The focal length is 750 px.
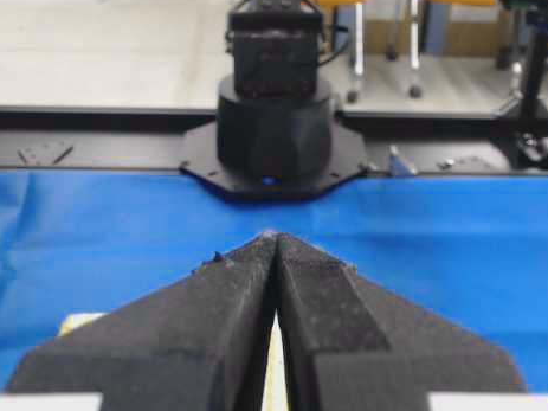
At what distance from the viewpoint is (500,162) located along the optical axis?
847 mm

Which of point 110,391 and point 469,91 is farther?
point 469,91

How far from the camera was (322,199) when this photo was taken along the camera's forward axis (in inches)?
29.57

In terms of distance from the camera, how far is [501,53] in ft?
11.799

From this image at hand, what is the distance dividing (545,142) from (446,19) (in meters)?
2.892

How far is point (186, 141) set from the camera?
83.3 centimetres

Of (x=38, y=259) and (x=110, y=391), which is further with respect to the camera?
(x=38, y=259)

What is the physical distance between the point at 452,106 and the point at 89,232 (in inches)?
104.58

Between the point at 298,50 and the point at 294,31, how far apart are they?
1.8 cm

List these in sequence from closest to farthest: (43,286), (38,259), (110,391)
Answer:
(110,391), (43,286), (38,259)

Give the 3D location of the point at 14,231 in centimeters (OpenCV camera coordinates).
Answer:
(-23.7, 2.4, 68.5)

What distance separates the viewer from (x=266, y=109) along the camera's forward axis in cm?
72.7

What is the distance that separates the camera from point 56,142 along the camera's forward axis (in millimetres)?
863

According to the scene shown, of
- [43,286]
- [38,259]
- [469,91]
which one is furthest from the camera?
[469,91]

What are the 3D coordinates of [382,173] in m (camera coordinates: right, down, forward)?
(0.117, -0.034, 0.812)

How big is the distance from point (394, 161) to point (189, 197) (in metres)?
0.225

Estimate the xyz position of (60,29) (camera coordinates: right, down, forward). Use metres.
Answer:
(-1.116, -0.924, 3.961)

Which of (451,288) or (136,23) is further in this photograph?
(136,23)

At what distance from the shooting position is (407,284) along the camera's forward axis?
2.072 ft

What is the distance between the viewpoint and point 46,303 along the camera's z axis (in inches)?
4.49

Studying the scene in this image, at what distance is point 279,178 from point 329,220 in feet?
0.256

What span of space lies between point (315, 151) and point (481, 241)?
0.621 feet

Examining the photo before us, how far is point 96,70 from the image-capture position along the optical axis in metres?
3.427
